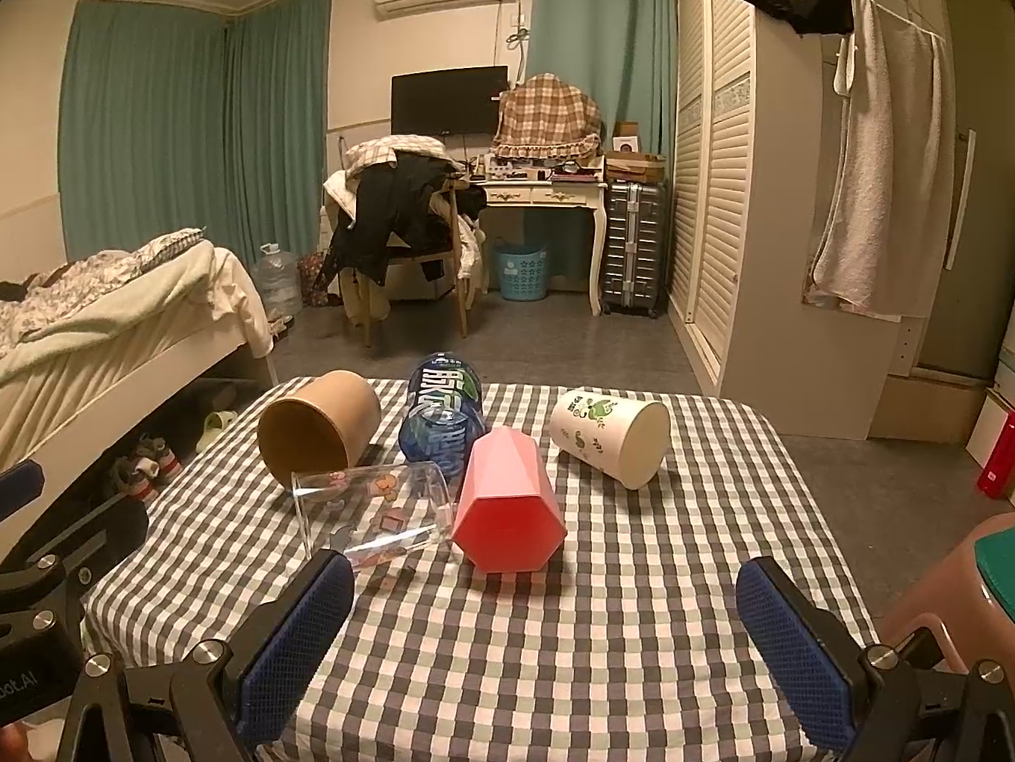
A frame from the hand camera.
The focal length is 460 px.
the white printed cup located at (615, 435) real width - 5.9 centimeters
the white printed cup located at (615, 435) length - 9.7 centimeters
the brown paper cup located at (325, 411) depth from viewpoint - 30.8 centimeters
